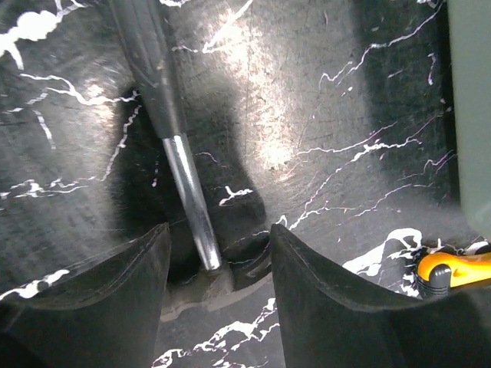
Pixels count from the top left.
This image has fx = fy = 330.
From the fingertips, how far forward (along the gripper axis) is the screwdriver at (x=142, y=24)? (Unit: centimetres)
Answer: The screwdriver at (x=142, y=24) is 3.6 centimetres ahead.
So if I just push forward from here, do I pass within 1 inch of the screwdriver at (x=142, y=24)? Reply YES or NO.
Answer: NO
